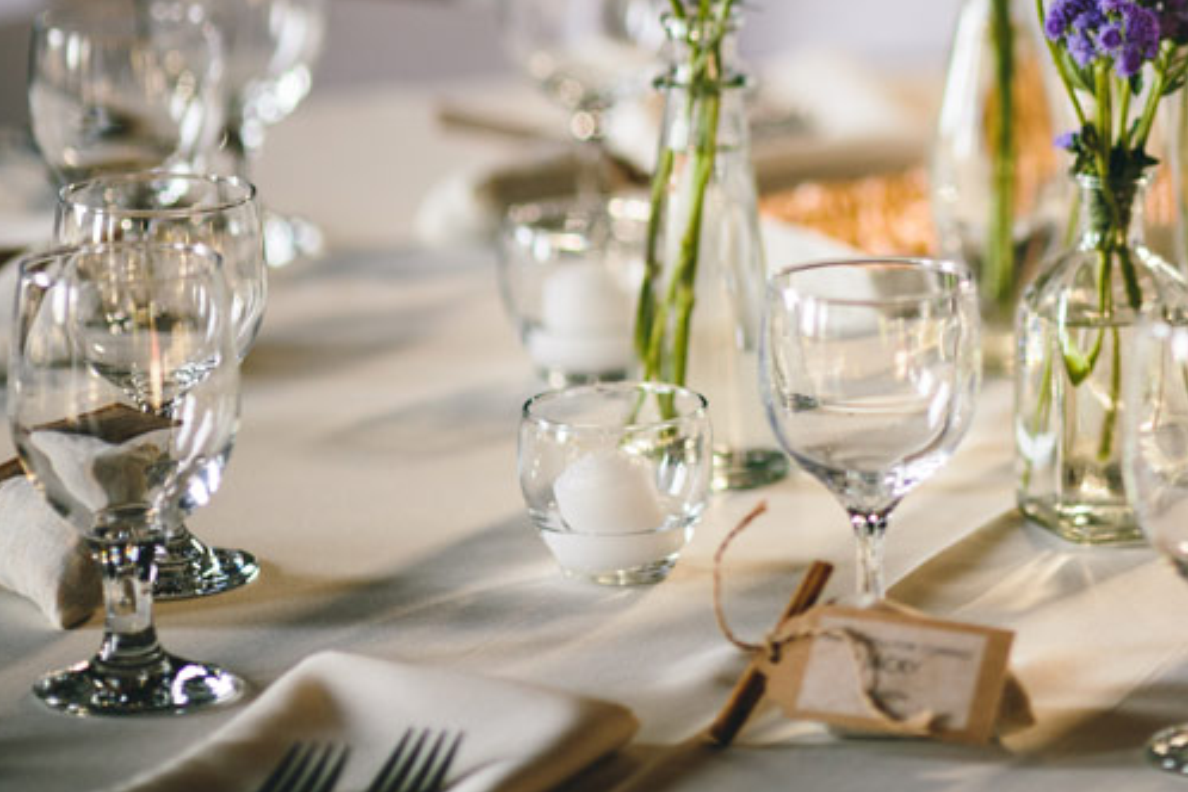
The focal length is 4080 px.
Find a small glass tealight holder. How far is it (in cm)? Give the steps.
Pixel: (616, 478)
Edge pixels: (614, 585), (616, 385)
Apparent size = √((616 - 614)² + (585 - 385)²) = 200 px
Physical size ≈ 6.9 cm
Distance from the camera = focal length · physical size / apparent size = 4080 · 6.9 / 200 = 140.8 cm
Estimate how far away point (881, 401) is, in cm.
132.1
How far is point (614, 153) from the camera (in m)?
1.868
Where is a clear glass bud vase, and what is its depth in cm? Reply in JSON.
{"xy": [998, 120], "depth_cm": 163.5}
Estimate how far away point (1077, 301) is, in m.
1.413
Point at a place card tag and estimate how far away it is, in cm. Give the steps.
Pixel: (898, 676)
Edge pixels: (778, 659), (1022, 693)
Apparent size = √((1022 - 778)² + (693 - 659)²) = 246 px
Physical size ≈ 7.7 cm
Distance from the camera = focal length · physical size / apparent size = 4080 · 7.7 / 246 = 127.7 cm
